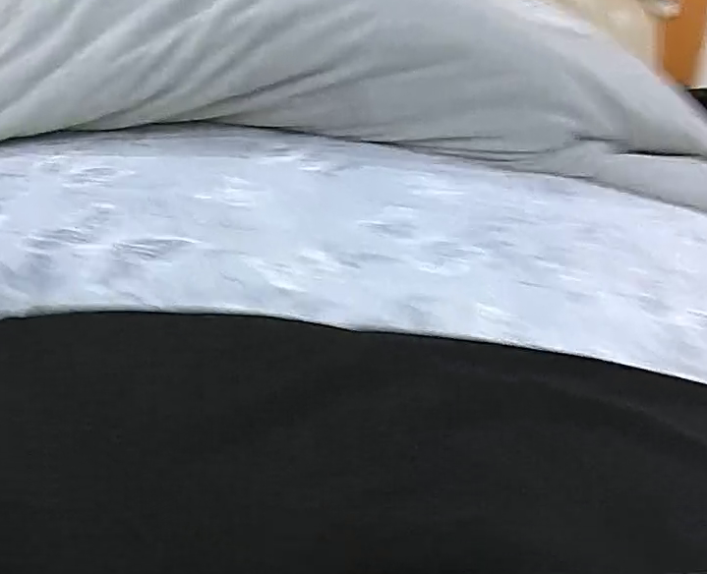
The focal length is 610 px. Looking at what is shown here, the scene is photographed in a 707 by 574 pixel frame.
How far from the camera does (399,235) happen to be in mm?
612

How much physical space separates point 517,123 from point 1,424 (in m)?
0.791

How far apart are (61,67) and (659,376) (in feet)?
2.425

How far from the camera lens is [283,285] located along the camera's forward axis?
0.489 meters

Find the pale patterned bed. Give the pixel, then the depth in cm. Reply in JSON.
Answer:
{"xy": [122, 230], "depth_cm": 53.2}

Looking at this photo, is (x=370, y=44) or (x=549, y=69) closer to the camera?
(x=370, y=44)

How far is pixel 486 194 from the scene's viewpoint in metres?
0.782

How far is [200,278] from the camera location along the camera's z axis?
0.477 metres

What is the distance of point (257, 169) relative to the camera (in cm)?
70.7

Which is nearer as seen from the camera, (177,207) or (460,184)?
(177,207)

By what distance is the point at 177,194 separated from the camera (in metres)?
0.619

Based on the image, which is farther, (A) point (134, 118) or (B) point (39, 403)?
(A) point (134, 118)

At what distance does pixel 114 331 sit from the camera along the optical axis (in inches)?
15.01

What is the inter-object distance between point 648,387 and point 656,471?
10.3 cm

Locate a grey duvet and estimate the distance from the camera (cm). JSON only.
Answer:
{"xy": [269, 53], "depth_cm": 74.4}

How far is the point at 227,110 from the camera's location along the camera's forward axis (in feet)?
2.602

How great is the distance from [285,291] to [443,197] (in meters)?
0.320

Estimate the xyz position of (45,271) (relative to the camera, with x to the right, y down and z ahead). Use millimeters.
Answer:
(-245, -22, 453)

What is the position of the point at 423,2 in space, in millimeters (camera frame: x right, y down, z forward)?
(112, -398, 781)
